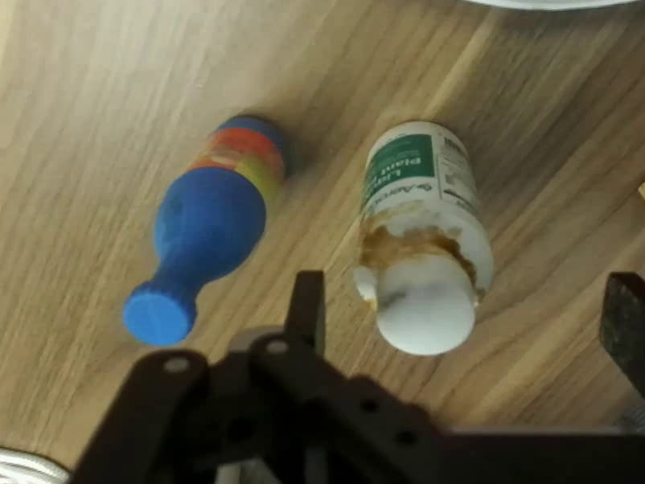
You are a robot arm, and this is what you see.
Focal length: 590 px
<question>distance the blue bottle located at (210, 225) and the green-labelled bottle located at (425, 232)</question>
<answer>Straight line: 6 cm.</answer>
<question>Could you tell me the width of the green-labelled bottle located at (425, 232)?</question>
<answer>I'd put it at 4 cm.</answer>
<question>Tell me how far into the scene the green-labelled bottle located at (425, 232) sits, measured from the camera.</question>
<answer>That's 17 cm.</answer>
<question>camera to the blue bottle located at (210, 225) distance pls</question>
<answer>It's 17 cm away.</answer>
